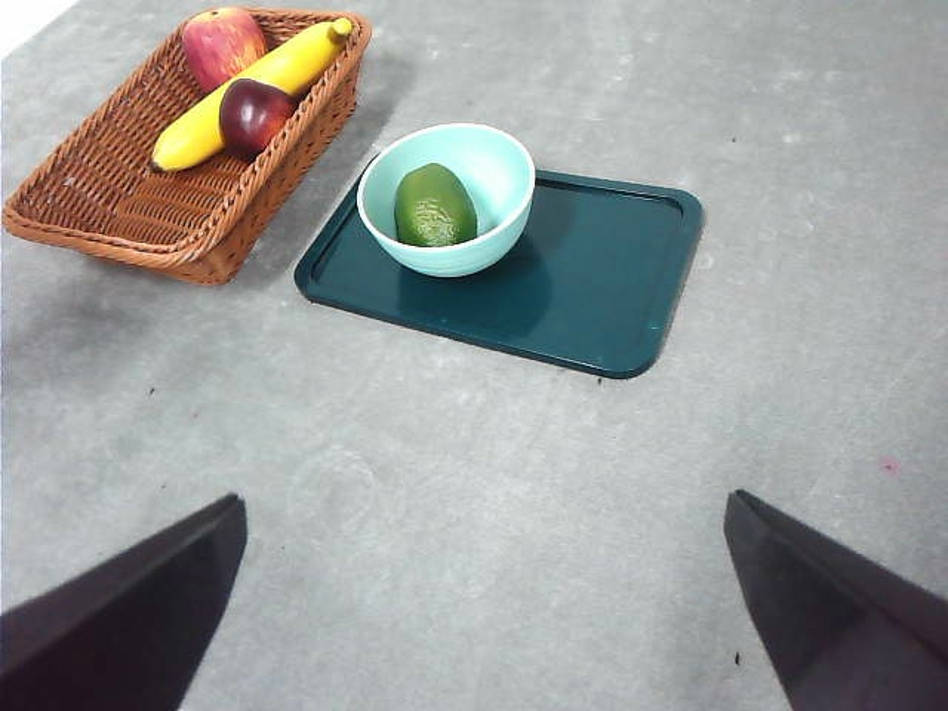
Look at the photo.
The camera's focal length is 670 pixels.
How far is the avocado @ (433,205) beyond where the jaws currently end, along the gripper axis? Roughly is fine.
Close to 35 cm.
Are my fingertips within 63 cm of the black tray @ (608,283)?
Yes
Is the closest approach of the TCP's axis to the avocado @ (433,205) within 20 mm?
No
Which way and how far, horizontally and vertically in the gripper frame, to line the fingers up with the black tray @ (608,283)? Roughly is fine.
The gripper should go 8 cm to the right and 5 cm down.
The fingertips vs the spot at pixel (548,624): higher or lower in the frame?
In the frame, the fingertips appear higher than the spot at pixel (548,624).
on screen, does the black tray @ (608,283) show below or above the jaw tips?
In the picture, the black tray @ (608,283) is above the jaw tips.
